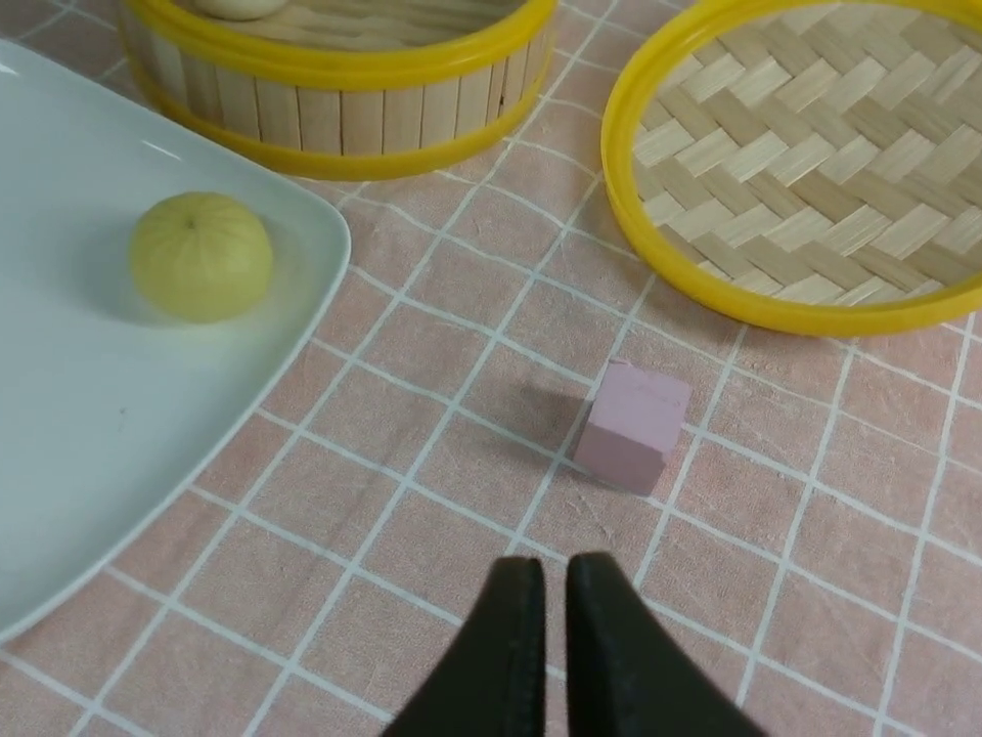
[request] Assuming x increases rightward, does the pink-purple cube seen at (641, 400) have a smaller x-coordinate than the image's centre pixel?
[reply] no
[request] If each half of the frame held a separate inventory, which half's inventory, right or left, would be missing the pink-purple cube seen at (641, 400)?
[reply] left
